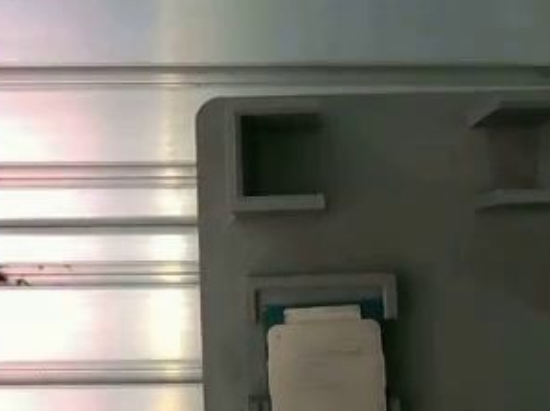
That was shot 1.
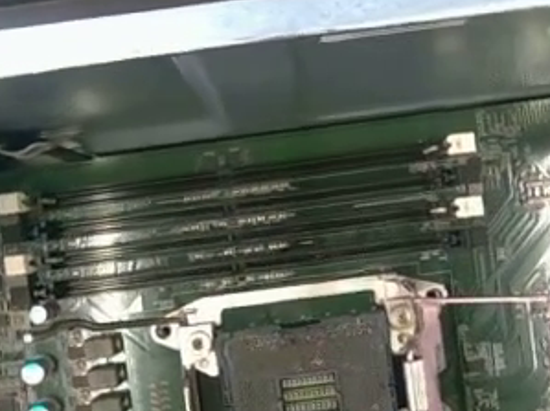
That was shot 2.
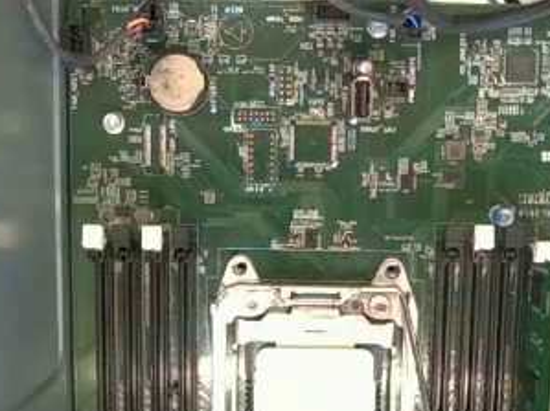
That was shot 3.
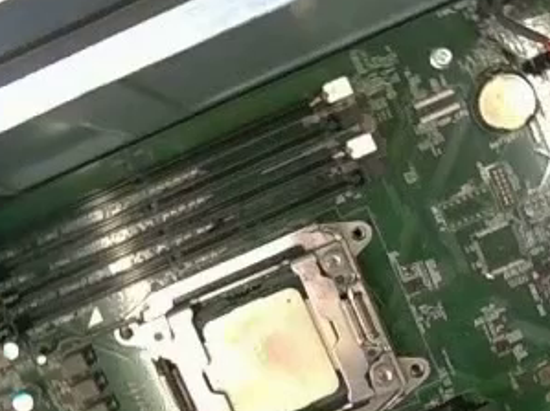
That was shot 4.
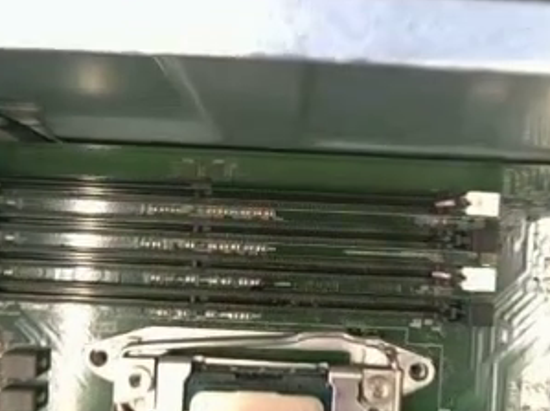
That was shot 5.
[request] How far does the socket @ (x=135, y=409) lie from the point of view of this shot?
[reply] 21 centimetres
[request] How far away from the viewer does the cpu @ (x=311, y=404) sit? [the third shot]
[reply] 27 centimetres
